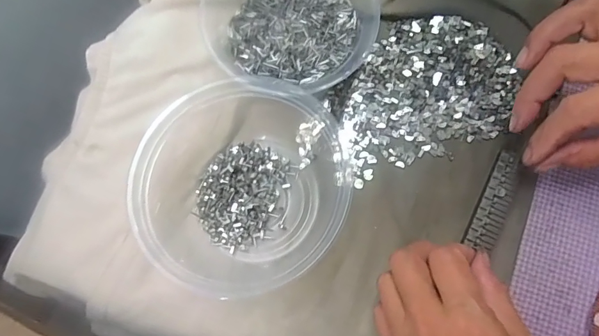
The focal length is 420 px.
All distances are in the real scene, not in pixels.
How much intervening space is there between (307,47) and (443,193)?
0.468 feet

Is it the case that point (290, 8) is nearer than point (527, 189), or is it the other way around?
point (527, 189)

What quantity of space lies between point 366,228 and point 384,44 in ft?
0.472

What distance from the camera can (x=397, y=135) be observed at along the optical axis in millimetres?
307

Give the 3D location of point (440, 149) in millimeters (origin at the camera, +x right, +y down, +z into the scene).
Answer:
(102, -14, 304)

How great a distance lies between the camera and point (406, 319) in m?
0.233

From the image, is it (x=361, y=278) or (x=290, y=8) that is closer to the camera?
(x=361, y=278)

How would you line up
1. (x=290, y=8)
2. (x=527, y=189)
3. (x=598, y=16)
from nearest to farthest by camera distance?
1. (x=598, y=16)
2. (x=527, y=189)
3. (x=290, y=8)

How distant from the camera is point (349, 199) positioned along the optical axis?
0.295 meters

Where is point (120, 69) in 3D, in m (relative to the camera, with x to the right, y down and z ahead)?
(-0.146, -0.080, 0.344)

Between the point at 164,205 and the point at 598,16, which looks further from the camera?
the point at 164,205

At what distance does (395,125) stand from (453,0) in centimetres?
10.9

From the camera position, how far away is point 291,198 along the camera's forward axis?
0.302 m

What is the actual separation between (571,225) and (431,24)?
17.6 cm

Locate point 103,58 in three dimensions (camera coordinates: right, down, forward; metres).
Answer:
(-0.163, -0.091, 0.348)

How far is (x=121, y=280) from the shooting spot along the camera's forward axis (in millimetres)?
292

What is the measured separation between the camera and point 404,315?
0.234 m

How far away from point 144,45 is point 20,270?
19.6cm

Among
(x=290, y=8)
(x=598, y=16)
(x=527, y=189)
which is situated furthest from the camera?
(x=290, y=8)

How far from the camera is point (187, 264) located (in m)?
0.284

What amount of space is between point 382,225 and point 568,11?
0.167 meters

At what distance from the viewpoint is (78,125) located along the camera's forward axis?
0.337 metres

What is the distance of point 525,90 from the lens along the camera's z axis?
252 millimetres
